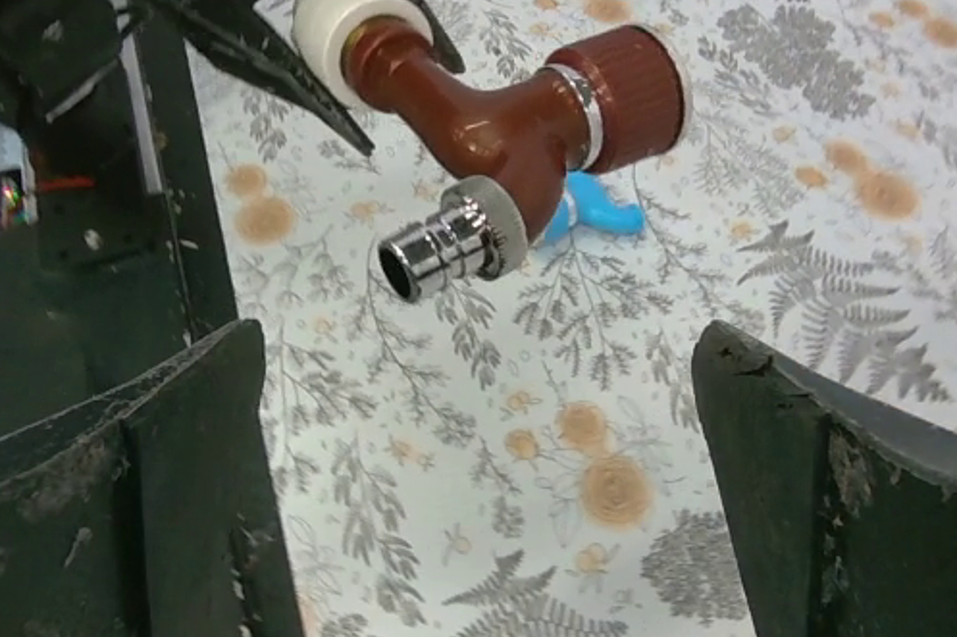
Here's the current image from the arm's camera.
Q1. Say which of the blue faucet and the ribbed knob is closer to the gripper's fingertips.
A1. the ribbed knob

